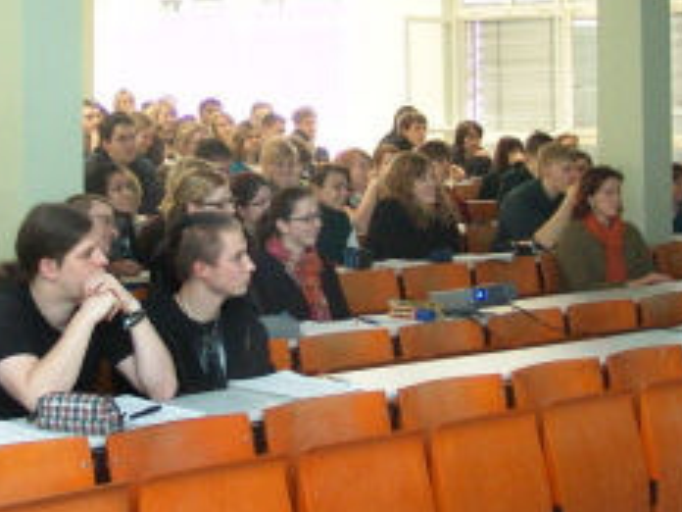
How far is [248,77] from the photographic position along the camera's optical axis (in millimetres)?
21472

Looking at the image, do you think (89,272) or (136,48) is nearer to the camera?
(89,272)

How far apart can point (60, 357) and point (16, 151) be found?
2.08 metres

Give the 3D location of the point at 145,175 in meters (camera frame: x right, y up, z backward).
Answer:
(-1.23, 0.51, -10.29)

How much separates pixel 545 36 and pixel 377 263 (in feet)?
35.4

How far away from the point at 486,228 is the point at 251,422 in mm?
7501

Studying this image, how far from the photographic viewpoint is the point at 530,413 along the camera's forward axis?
470 cm

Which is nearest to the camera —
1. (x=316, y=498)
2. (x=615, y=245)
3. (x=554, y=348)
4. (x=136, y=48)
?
(x=316, y=498)

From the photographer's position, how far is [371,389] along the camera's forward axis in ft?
15.2

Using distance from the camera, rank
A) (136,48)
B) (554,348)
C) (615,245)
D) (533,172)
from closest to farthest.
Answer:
1. (554,348)
2. (615,245)
3. (533,172)
4. (136,48)

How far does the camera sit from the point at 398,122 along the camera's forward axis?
12.1 metres

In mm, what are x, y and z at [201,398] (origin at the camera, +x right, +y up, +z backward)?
(-382, -390, -4468)

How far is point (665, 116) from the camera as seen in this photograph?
1029 centimetres

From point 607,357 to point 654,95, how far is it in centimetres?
493

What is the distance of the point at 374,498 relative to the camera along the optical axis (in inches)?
164

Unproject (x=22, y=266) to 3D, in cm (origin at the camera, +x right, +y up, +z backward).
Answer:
(-83, -3, -425)

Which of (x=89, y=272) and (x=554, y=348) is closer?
(x=89, y=272)

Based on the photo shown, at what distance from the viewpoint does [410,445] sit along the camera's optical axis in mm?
4293

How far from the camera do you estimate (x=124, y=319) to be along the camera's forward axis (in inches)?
172

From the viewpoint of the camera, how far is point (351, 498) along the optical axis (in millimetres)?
4106

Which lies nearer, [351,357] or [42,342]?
[42,342]

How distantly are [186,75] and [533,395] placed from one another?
17.8 metres

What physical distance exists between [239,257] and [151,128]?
7520mm
